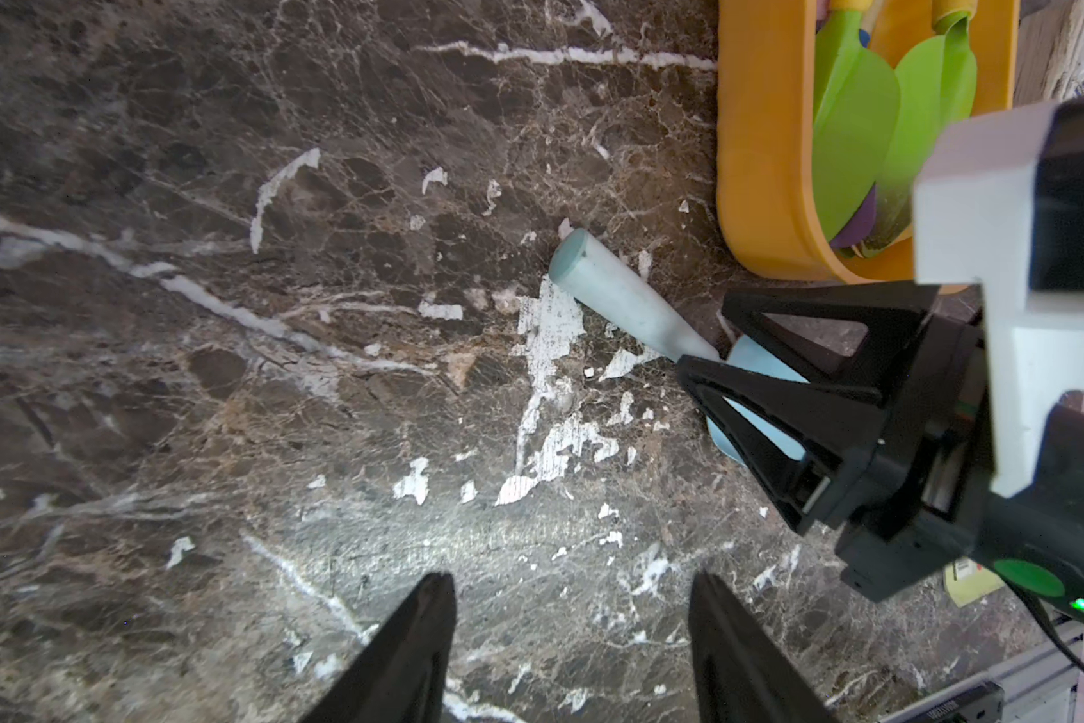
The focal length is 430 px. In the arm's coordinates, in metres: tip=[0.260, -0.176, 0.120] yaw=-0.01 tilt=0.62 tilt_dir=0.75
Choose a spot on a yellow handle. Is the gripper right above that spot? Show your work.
Yellow handle: at (848, 0)
Going straight down, the gripper lands at: (460, 460)
Gap right in the image ≈ 0.161 m
Gap up in the image ≈ 0.192 m
Image right, in the arm's axes = (cos(yaw), sin(yaw)) = (cos(-0.01), sin(-0.01)) = (1.000, -0.010)
Image up, in the arm's axes = (-sin(yaw), cos(yaw)) = (0.010, 1.000)
Move = gap right × image right + gap up × image up = 0.161 × (1.000, -0.010) + 0.192 × (0.010, 1.000) = (0.163, 0.190) m
Goal = tip + move = (0.260, -0.176) + (0.163, 0.190) = (0.423, 0.014) m
Length of the move = √(0.163² + 0.190²) = 0.250 m
Lined up (within 0.02 m)? 0.250 ≥ 0.02, so no
